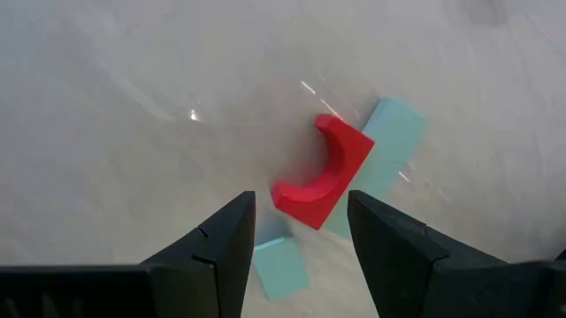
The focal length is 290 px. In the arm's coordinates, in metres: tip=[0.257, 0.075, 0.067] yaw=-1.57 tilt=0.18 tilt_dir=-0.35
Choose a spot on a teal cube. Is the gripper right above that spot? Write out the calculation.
Teal cube: at (279, 267)
Where the gripper would land: (289, 161)
Gap right in the image ≈ -0.008 m
Gap up in the image ≈ -0.066 m
Image right, in the arm's axes = (cos(yaw), sin(yaw)) = (cos(-1.57), sin(-1.57)) = (0.001, -1.000)
Image up, in the arm's axes = (-sin(yaw), cos(yaw)) = (1.000, 0.001)
Move = gap right × image right + gap up × image up = -0.008 × (0.001, -1.000) + (-0.066) × (1.000, 0.001) = (-0.066, 0.008) m
New position = tip + move = (0.257, 0.075) + (-0.066, 0.008) = (0.191, 0.083) m
Length of the move = √((-0.066)² + 0.008²) = 0.066 m
Lined up (within 0.02 m)? 0.066 ≥ 0.02, so no
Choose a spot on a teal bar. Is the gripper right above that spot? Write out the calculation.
Teal bar: at (390, 131)
Where the gripper would land: (289, 161)
Gap right in the image ≈ 0.065 m
Gap up in the image ≈ 0.020 m
Image right, in the arm's axes = (cos(yaw), sin(yaw)) = (cos(-1.57), sin(-1.57)) = (0.001, -1.000)
Image up, in the arm's axes = (-sin(yaw), cos(yaw)) = (1.000, 0.001)
Move = gap right × image right + gap up × image up = 0.065 × (0.001, -1.000) + 0.020 × (1.000, 0.001) = (0.020, -0.065) m
New position = tip + move = (0.257, 0.075) + (0.020, -0.065) = (0.277, 0.010) m
Length of the move = √(0.020² + (-0.065)²) = 0.068 m
Lined up (within 0.02 m)? 0.068 ≥ 0.02, so no
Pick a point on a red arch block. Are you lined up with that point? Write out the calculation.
Red arch block: at (325, 175)
Where the gripper would land: (289, 161)
Gap right in the image ≈ 0.022 m
Gap up in the image ≈ -0.008 m
Image right, in the arm's axes = (cos(yaw), sin(yaw)) = (cos(-1.57), sin(-1.57)) = (0.001, -1.000)
Image up, in the arm's axes = (-sin(yaw), cos(yaw)) = (1.000, 0.001)
Move = gap right × image right + gap up × image up = 0.022 × (0.001, -1.000) + (-0.008) × (1.000, 0.001) = (-0.008, -0.022) m
New position = tip + move = (0.257, 0.075) + (-0.008, -0.022) = (0.249, 0.053) m
Length of the move = √((-0.008)² + (-0.022)²) = 0.023 m
Lined up (within 0.02 m)? 0.023 ≥ 0.02, so no
